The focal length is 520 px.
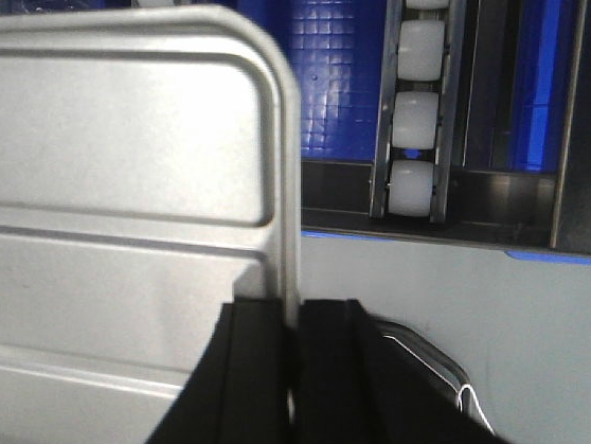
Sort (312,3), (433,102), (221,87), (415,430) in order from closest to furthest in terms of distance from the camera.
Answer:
(415,430), (221,87), (433,102), (312,3)

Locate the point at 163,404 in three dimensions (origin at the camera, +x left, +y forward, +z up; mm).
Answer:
(40, 162, -55)

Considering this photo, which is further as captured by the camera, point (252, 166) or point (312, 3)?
point (312, 3)

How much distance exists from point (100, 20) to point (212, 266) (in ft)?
0.223

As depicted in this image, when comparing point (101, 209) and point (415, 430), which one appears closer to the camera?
point (415, 430)

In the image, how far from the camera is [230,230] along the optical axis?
13.5 centimetres

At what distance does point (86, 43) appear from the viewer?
13.0 centimetres

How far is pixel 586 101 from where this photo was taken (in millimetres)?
239

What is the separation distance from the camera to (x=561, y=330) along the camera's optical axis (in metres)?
0.919

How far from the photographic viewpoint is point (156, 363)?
15.5cm

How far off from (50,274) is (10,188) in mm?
28

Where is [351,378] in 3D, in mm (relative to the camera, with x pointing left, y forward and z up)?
(-9, 90, -26)

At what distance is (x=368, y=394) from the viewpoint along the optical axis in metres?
0.083

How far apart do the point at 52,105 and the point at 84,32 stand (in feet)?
0.075

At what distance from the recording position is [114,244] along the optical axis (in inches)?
5.83

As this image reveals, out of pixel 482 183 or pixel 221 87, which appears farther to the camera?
pixel 482 183

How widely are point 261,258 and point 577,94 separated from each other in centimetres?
18.6

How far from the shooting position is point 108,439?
169 mm

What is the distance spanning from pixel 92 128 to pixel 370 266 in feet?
2.805

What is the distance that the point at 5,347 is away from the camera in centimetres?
17.0

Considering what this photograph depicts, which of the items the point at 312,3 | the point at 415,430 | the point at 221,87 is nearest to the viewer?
the point at 415,430

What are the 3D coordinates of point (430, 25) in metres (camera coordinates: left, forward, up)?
(-0.068, 0.261, 0.099)
